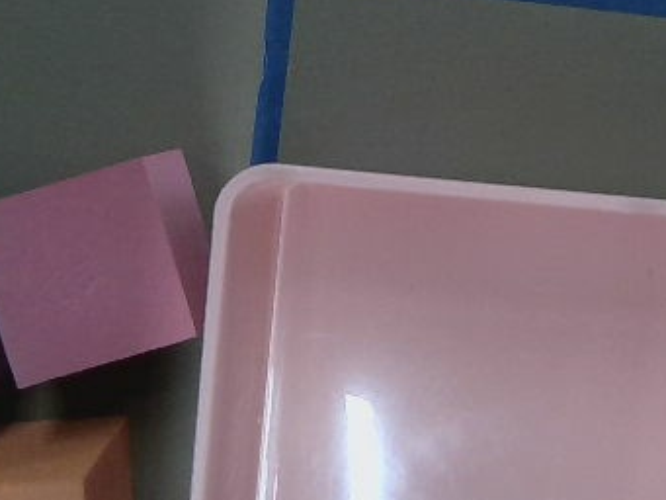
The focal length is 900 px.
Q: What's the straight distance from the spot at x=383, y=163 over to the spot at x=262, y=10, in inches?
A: 2.9 inches
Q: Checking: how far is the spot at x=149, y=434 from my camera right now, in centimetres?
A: The spot at x=149, y=434 sits about 36.2 centimetres away.
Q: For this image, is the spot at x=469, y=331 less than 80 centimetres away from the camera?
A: Yes.
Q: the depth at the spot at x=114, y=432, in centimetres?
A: 34.6 centimetres, roughly.
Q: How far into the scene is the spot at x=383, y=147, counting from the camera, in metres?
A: Estimated at 0.340 metres.
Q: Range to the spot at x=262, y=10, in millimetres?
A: About 333 millimetres.
